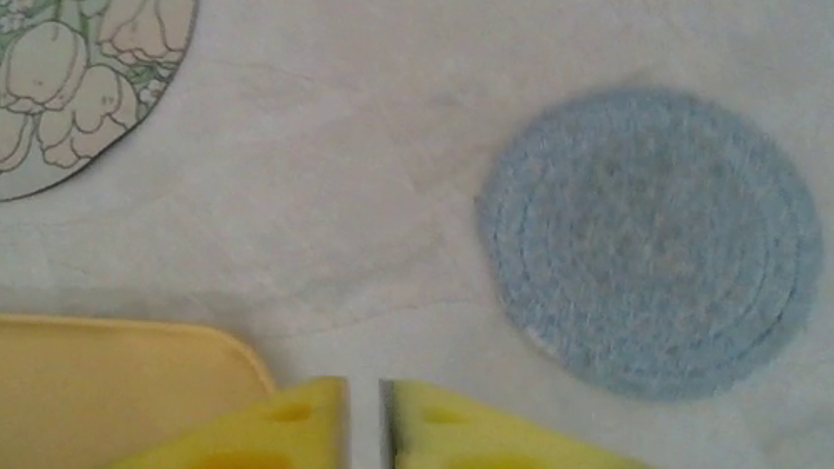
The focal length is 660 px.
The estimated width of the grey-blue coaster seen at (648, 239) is 0.108 m.
